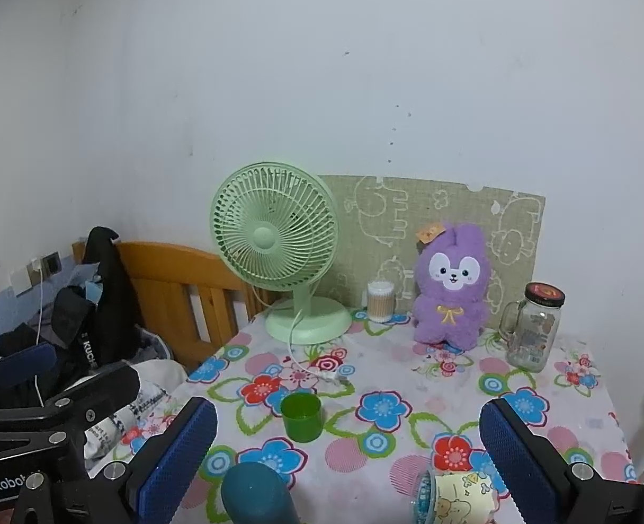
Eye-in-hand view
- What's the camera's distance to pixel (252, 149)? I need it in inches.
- 27.2 in
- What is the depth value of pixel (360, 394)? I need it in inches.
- 17.6 in
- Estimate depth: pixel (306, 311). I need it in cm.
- 63.4 cm
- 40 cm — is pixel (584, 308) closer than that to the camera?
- no
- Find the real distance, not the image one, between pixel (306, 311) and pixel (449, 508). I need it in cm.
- 46.4 cm
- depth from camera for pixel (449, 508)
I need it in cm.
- 20.6 cm
